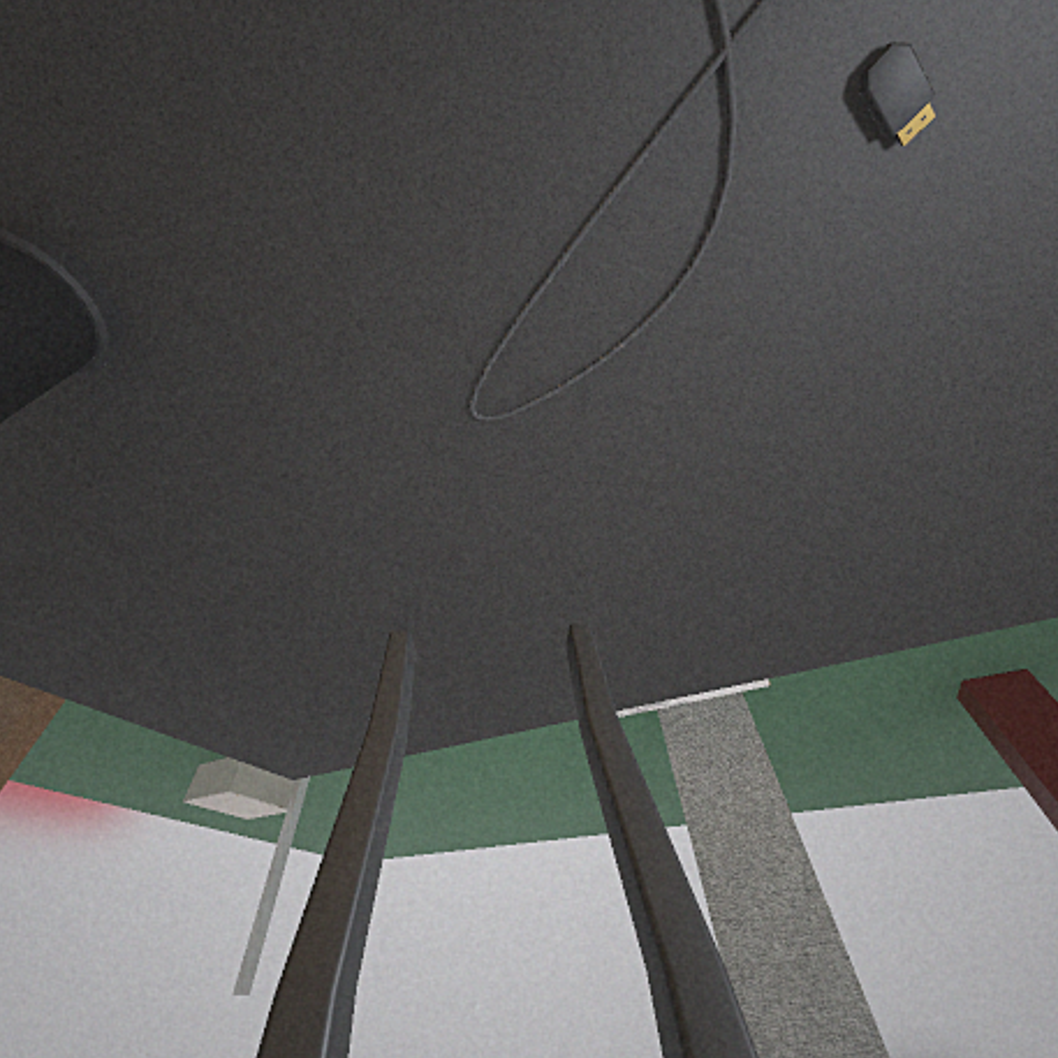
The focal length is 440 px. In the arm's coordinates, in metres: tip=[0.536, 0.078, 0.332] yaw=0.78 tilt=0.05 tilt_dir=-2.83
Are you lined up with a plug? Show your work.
Plug: pixel (897, 91)
Where the gripper would land: (495, 323)
Gap right in the picture ~ 0.194 m
Gap up in the picture ~ 0.108 m
Picture right, in the arm's axes = (cos(yaw), sin(yaw)) = (cos(0.78), sin(0.78)) = (0.711, 0.703)
Picture up, in the arm's axes = (-sin(yaw), cos(yaw)) = (-0.703, 0.711)
Move = gap right * picture right + gap up * picture up = 0.194 * (0.711, 0.703) + 0.108 * (-0.703, 0.711) = (0.062, 0.213) m
Goal = tip + move = (0.536, 0.078) + (0.062, 0.213) = (0.598, 0.291) m
Distance to move = sqrt(0.062**2 + 0.213**2) = 0.222 m
Lined up (within 0.02 m)? 0.222 >= 0.02, so no
